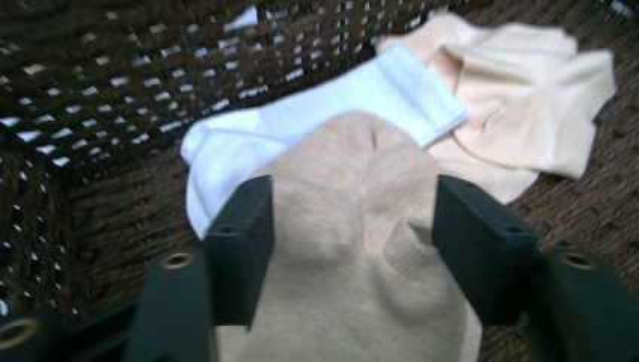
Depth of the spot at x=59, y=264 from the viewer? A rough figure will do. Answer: about 14 cm
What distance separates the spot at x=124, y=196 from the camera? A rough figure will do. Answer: about 18 cm
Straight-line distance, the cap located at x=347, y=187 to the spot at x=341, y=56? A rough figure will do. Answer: I can't tell, because I don't see any cap.
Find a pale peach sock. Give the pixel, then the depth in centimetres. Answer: x=520, y=97, 18 cm
